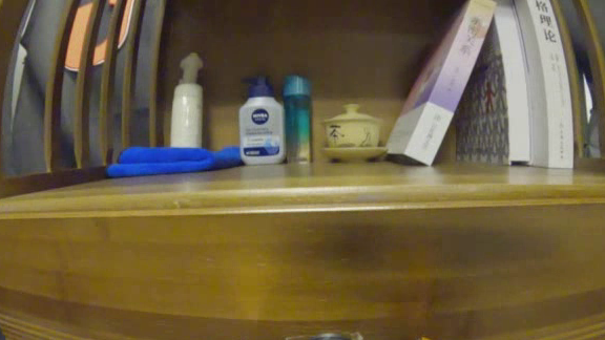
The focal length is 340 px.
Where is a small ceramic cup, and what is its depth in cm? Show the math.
Position in the image: (350, 129)
Endpoints: (324, 125), (379, 125)
Apparent size = 379 - 324 = 55 px
Physical size ≈ 6.8 cm
Depth = focal length × physical size / apparent size = 340 × 6.8 / 55 = 42.0 cm
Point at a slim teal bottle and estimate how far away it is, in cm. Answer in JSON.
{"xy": [294, 85], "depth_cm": 43.1}
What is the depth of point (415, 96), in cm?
37.8
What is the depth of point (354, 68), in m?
0.462
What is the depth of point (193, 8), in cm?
42.7
